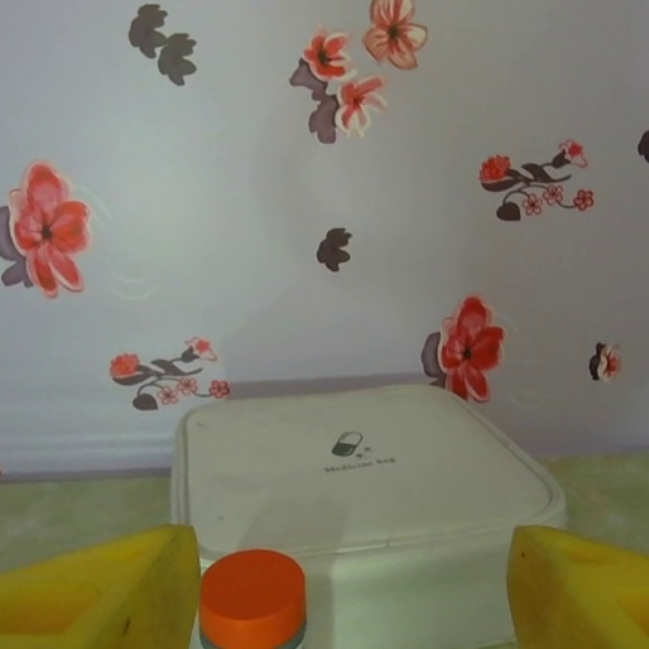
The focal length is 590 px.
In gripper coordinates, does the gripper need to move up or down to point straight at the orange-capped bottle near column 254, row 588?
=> down
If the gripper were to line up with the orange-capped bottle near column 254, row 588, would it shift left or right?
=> left
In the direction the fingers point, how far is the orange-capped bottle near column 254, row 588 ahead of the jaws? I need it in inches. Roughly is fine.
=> 4
